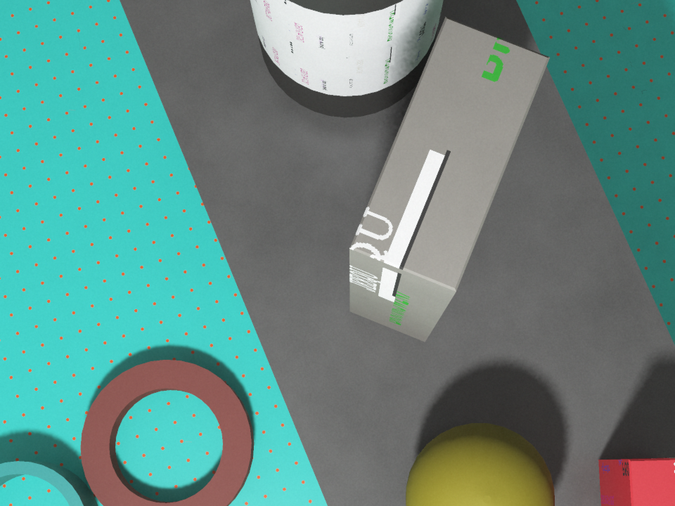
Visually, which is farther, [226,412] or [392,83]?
[226,412]

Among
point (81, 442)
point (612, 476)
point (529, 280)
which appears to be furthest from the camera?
point (81, 442)

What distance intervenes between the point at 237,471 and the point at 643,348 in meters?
0.343

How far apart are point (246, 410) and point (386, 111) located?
0.326 metres

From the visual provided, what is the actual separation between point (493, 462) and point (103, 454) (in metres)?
0.393

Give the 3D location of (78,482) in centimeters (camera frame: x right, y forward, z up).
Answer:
(-17.3, 90.3, -15.4)

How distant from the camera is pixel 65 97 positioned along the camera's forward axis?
0.964 metres

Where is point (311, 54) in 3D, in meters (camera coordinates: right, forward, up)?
(-0.011, 0.574, 0.085)

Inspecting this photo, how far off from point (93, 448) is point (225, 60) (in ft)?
1.110

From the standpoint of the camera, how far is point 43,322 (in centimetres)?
93.9

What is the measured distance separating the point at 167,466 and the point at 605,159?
1.224 feet

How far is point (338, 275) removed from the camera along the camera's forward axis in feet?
2.155

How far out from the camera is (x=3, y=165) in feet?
3.137

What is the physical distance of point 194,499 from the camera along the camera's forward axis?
896mm

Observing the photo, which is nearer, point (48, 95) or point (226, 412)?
point (226, 412)

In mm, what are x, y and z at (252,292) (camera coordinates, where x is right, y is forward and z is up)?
(-42, 656, -19)

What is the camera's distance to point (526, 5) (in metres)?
0.971

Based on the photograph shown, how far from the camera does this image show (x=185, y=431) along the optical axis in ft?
3.039

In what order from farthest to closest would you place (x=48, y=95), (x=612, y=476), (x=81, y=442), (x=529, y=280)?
(x=48, y=95)
(x=81, y=442)
(x=529, y=280)
(x=612, y=476)

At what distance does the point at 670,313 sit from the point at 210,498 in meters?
0.340

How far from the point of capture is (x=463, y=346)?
25.63 inches

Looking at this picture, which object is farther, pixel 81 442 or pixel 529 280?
pixel 81 442

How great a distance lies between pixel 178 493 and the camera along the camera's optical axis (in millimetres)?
920
